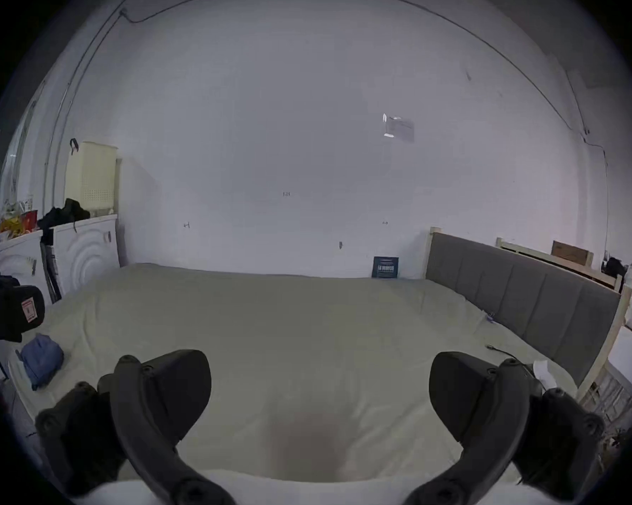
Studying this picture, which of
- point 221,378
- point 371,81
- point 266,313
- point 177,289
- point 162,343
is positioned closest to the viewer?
point 221,378

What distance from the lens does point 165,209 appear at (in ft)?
3.524

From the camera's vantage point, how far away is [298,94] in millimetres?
986

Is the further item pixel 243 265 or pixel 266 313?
pixel 243 265

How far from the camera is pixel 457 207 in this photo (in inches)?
47.03

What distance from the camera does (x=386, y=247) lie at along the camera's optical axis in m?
1.223

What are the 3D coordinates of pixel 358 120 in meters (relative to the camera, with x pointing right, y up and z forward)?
(0.252, 0.809, 1.046)

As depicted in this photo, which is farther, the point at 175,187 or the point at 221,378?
the point at 175,187

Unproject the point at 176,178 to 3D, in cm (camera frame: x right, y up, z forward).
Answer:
(-89.3, 47.1, 104.1)

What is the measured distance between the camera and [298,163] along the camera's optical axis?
1.086 m

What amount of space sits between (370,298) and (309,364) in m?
0.491

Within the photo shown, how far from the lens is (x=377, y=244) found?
1.216 m

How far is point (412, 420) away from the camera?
0.282m

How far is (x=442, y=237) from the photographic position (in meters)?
1.030

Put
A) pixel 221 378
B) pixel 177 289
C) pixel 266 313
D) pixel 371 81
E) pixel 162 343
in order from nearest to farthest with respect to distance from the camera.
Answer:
pixel 221 378 < pixel 162 343 < pixel 266 313 < pixel 177 289 < pixel 371 81

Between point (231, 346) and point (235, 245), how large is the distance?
2.516 feet

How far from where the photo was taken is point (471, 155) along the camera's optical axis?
1.116 meters

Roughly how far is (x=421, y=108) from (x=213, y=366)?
172.4 cm

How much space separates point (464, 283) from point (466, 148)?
107.0 centimetres

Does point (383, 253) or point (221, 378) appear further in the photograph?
point (383, 253)

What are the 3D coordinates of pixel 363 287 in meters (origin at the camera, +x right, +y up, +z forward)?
(0.243, -0.181, 1.016)

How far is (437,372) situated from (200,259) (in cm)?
134.6

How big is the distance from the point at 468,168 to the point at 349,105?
974 mm
